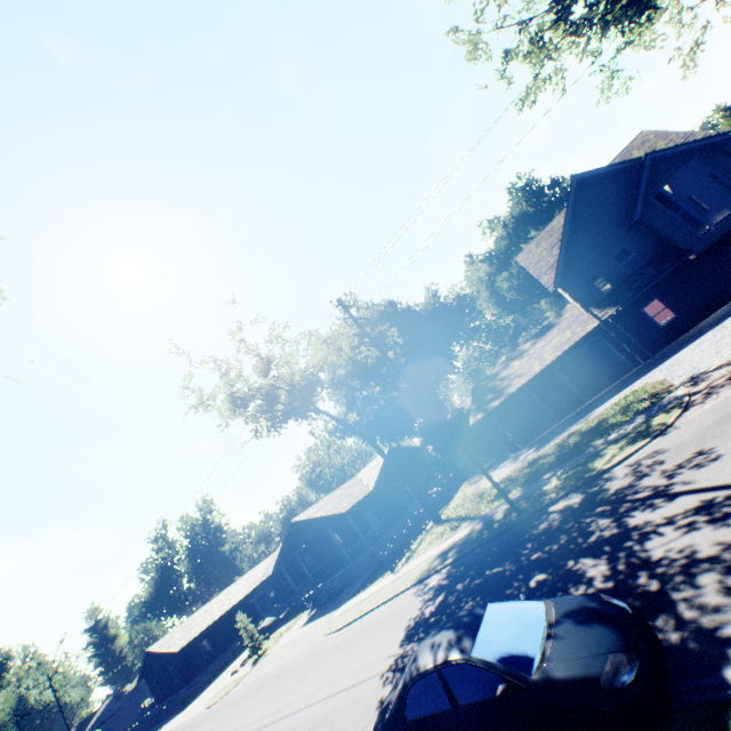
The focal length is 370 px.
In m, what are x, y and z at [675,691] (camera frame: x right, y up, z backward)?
(4.01, -4.21, -4.72)

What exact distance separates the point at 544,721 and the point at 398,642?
8997 millimetres

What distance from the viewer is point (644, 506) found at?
347 inches

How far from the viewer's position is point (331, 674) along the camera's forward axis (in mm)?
14188

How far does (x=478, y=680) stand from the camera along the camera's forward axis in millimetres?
5379

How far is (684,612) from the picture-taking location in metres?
5.57

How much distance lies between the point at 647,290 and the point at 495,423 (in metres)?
12.5

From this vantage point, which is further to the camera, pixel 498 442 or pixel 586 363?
pixel 498 442

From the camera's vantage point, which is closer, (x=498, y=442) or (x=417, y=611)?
(x=417, y=611)

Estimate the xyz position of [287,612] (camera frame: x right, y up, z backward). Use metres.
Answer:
(-8.70, -27.51, -40.66)

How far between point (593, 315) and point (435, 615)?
2021 cm

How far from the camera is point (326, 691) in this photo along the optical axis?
43.0ft

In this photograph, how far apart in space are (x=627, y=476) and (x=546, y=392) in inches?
599

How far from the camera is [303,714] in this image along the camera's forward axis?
42.0 ft

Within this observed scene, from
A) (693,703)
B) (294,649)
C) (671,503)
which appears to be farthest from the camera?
(294,649)

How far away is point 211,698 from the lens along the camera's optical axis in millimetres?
27906

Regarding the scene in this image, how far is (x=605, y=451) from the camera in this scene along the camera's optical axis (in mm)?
13516

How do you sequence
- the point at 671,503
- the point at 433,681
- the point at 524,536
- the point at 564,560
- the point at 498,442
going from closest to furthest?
1. the point at 433,681
2. the point at 671,503
3. the point at 564,560
4. the point at 524,536
5. the point at 498,442

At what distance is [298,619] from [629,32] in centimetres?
4459

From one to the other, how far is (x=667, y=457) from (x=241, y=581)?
5635 centimetres

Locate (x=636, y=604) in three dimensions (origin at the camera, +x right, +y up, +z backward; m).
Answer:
(4.75, -4.19, -6.39)

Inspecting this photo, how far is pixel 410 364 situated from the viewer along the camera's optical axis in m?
57.4

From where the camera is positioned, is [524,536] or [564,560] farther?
[524,536]
